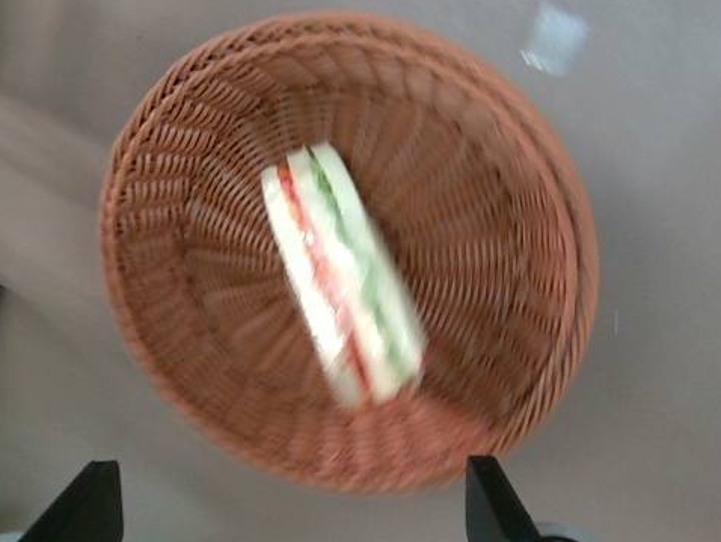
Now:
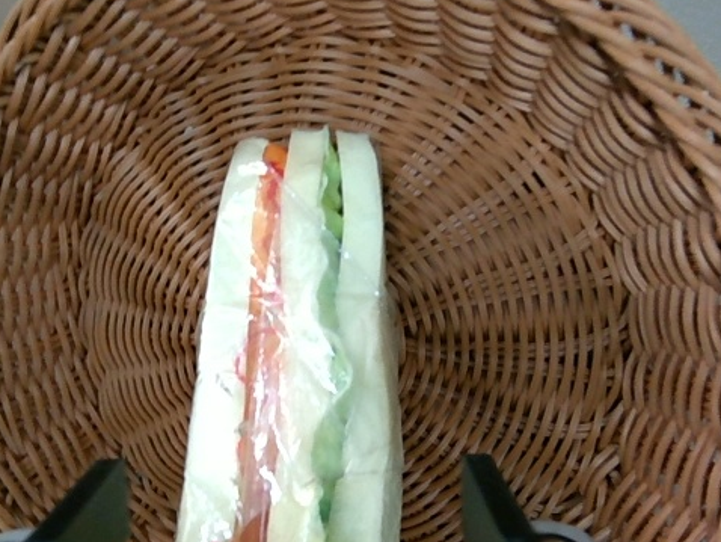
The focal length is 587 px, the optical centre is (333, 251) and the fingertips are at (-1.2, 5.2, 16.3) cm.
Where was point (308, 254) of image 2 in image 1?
[323, 218]
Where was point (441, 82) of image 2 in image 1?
[353, 97]
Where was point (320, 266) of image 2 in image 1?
[332, 221]
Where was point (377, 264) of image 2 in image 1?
[360, 210]
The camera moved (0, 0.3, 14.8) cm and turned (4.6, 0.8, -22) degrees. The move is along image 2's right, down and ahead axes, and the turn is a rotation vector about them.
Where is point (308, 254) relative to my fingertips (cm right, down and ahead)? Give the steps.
Same point in image 1: (323, 218)
Lens distortion: small, but the point shifts too little to triangulate reliably
Depth ≈ 16.9 cm
Right of the camera = (x − centre x) × depth / focal length = (308 − 333) × 16.9 / 587 = -0.7 cm
Down from the camera = (y − centre y) × depth / focal length = (254 − 251) × 16.9 / 587 = 0.1 cm
From the fingertips = (right, down, depth) − fingertips = (-0.7, 0.1, 16.9) − (-1.2, 5.2, 16.3) = (0.5, -5.1, 0.6) cm
Between the fingers? no
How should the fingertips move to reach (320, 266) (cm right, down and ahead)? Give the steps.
Same point in image 1: (332, 221)
Lens distortion: small
With the camera's turn undone = (332, 221) rotated by (-4.6, -0.8, 22) degrees = (326, 267)
Parallax in x = 326 − 320 = 6 px, too small to triangulate
Depth ≈ 16.8 cm
Right of the camera = (x − centre x) × depth / focal length = (320 − 333) × 16.8 / 587 = -0.4 cm
Down from the camera = (y − centre y) × depth / focal length = (266 − 251) × 16.8 / 587 = 0.4 cm
From the fingertips = (right, down, depth) − fingertips = (-0.4, 0.4, 16.8) − (-1.2, 5.2, 16.3) = (0.8, -4.8, 0.5) cm
Between the fingers? no
